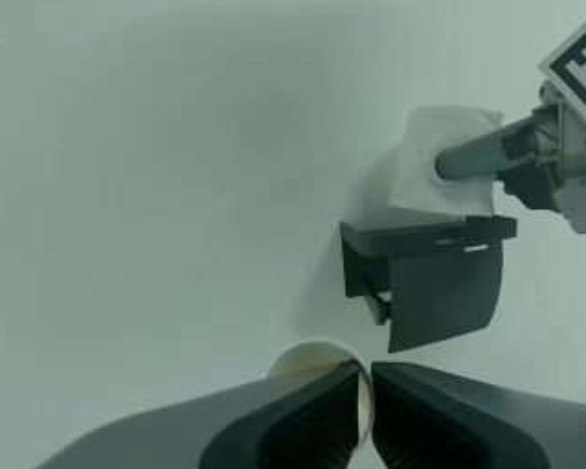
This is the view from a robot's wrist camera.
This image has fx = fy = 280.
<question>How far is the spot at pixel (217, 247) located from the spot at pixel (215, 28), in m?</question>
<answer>0.246 meters.</answer>
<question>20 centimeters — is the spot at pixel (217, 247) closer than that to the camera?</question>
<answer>No.</answer>
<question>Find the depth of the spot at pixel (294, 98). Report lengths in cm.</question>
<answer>29.3 centimeters.</answer>
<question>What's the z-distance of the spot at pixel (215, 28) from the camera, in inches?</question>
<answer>10.8 inches.</answer>
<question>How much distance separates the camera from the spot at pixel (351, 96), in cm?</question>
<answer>29.5 centimeters.</answer>
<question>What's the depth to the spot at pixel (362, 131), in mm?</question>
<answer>302 millimeters.</answer>
